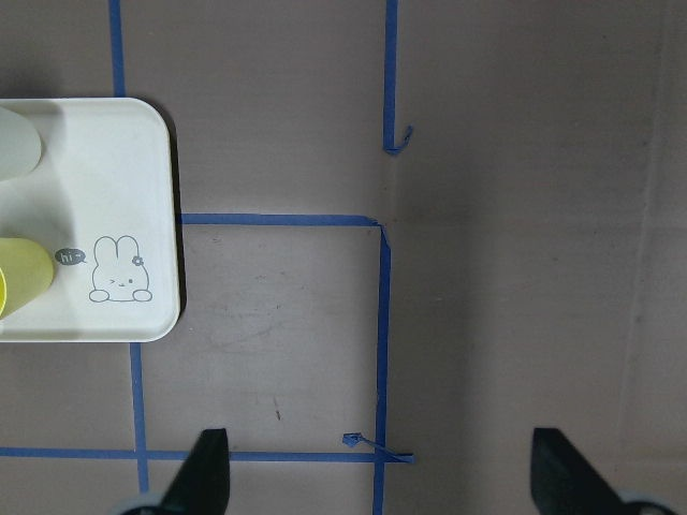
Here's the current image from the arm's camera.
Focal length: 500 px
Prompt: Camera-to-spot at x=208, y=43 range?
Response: roughly 43.4 centimeters

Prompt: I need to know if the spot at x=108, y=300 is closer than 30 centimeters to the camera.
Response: no

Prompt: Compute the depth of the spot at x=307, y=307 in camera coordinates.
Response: roughly 47.5 centimeters

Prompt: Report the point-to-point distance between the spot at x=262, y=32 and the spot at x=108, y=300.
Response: roughly 28.4 centimeters

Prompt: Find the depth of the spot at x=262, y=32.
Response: roughly 43.2 centimeters

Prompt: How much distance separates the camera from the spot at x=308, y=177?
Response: roughly 45.4 centimeters

